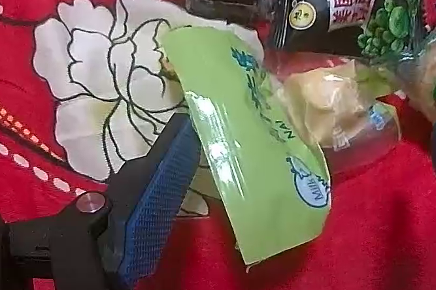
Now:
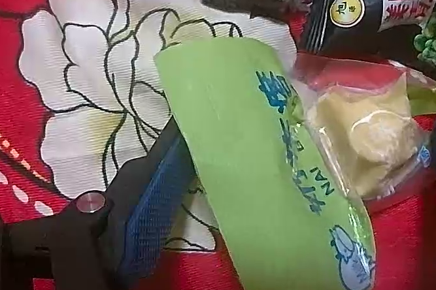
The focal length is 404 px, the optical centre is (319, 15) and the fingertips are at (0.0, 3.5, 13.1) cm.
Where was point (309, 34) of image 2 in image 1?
[273, 36]
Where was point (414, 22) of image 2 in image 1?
[356, 24]
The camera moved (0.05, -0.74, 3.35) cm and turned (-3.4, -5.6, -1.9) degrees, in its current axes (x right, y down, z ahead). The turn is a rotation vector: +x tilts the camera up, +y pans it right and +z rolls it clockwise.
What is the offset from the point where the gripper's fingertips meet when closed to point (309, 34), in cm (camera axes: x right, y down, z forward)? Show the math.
In image 1: (273, 36)
Lens distortion: small
With the camera's turn undone = (273, 36) rotated by (3.4, 5.6, 1.9) degrees = (312, 11)
Shift in y = 11 - 34 = -23 px
Pixels from centre = 11 - 15 = -4 px
Depth = (focal length × move down - pixels from centre × move ahead) / shift = (404 × (-0.74) - (-4) × 3.35) / (-23) = (-298.96 - (-13.4)) / (-23) = -285.56 / (-23) = 12.4 cm
Right of the camera = (x - centre x) × depth / focal length = (309 - 319) × 12.4 / 404 = -0.3 cm
Down from the camera = (y - centre y) × depth / focal length = (34 - 15) × 12.4 / 404 = 0.6 cm
Offset = (right, down, depth) - fingertips = (-0.3, 0.6, 12.4) - (0.0, 3.5, 13.1) = (-0.3, -2.9, -0.7) cm
Between the fingers? no
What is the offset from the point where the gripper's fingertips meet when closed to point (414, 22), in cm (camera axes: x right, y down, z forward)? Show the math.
In image 1: (356, 24)
Lens distortion: small
With the camera's turn undone = (356, 24) rotated by (3.4, 5.6, 1.9) degrees = (396, 2)
Shift in y = 2 - 22 = -20 px
Pixels from centre = 2 - 15 = -13 px
Depth = (focal length × move down - pixels from centre × move ahead) / shift = (404 × (-0.74) - (-13) × 3.35) / (-20) = (-298.96 - (-43.55)) / (-20) = -255.41 / (-20) = 12.8 cm
Right of the camera = (x - centre x) × depth / focal length = (414 - 319) × 12.8 / 404 = 3.0 cm
Down from the camera = (y - centre y) × depth / focal length = (22 - 15) × 12.8 / 404 = 0.2 cm
Offset = (right, down, depth) - fingertips = (3.0, 0.2, 12.8) - (0.0, 3.5, 13.1) = (3.0, -3.3, -0.3) cm
Between the fingers? no
